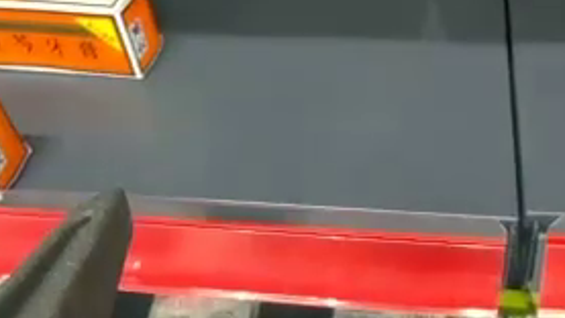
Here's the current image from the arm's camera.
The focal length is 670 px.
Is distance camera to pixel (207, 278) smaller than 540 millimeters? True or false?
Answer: true
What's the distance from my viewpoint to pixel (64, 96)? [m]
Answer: Pixel (64, 96) sits about 0.399 meters away.
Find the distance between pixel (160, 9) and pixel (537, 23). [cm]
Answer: That's roughly 23.7 centimeters.
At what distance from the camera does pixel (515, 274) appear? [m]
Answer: I'd estimate 0.299 meters.
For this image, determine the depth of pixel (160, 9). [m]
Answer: I'd say 0.456 meters.
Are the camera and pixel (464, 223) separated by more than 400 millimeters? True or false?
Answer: false
